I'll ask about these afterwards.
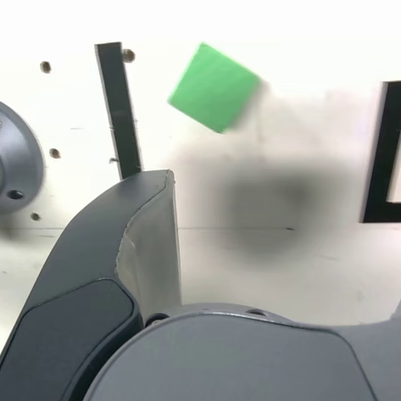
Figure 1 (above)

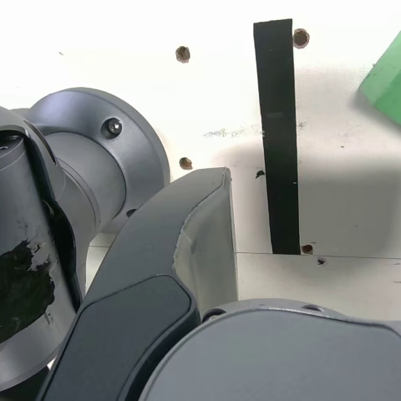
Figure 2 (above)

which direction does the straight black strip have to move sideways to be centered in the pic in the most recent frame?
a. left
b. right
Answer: a
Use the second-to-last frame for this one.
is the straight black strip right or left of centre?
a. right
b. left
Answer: b
